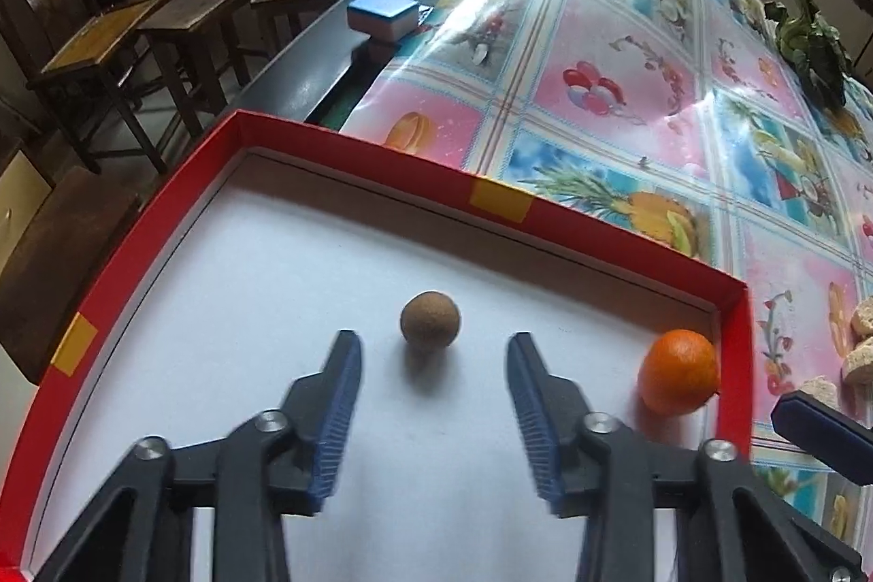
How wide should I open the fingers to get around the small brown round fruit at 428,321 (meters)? 0.021 m.
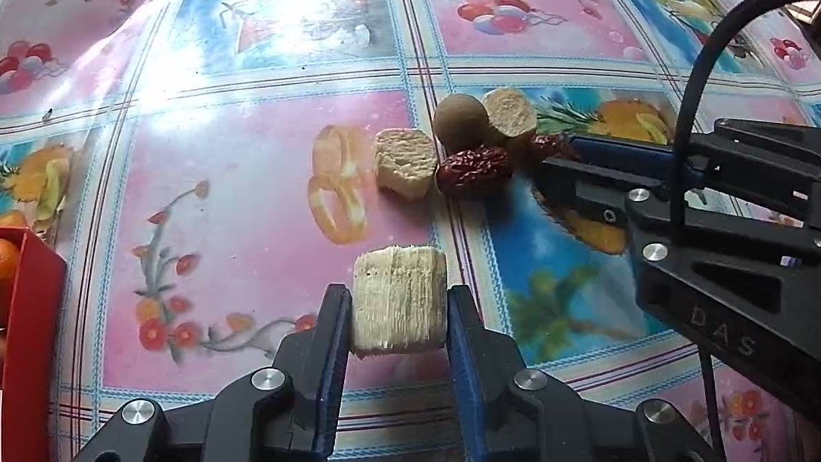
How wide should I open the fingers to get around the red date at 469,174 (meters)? 0.018 m.
